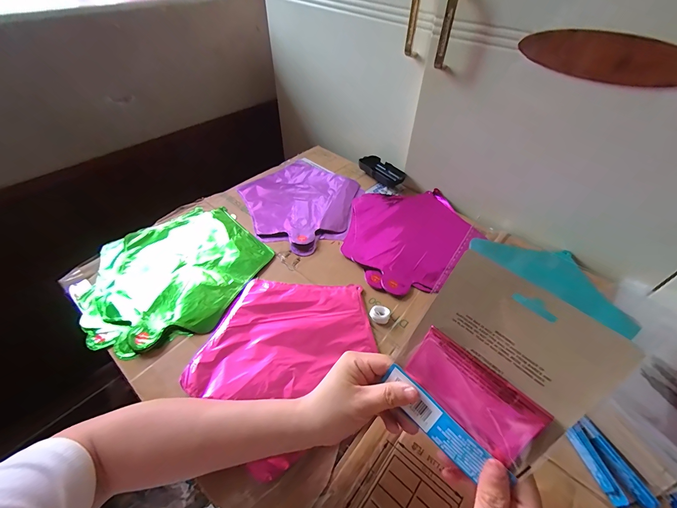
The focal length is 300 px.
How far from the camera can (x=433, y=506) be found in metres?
0.29

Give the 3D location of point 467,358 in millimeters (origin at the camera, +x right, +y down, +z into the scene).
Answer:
(95, 77, 225)

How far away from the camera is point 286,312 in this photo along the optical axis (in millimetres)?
427

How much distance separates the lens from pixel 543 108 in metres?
0.59

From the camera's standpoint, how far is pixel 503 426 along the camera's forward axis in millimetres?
211

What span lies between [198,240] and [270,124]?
57.6 cm

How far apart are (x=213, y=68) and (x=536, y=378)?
41.16 inches

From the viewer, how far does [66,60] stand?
563mm

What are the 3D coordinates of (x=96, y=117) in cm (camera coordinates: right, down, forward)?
(-59.0, -33.3, 74.0)

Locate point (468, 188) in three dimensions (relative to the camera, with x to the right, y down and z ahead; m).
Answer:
(0.279, -0.139, 0.650)

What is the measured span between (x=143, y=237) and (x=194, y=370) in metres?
0.28

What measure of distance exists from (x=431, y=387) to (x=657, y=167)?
0.61 m

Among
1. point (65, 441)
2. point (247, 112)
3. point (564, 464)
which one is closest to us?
point (65, 441)

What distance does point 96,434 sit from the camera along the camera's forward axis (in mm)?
280

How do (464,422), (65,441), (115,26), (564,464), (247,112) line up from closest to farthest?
(464,422) < (65,441) < (564,464) < (115,26) < (247,112)

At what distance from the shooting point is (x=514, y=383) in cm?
20.7

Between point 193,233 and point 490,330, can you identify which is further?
point 193,233

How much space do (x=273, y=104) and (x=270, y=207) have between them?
508mm

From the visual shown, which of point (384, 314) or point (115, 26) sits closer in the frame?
point (384, 314)

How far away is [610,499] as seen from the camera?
29.1 cm

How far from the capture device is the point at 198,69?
0.85 m

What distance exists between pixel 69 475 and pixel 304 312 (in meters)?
0.27

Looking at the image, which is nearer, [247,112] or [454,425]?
[454,425]
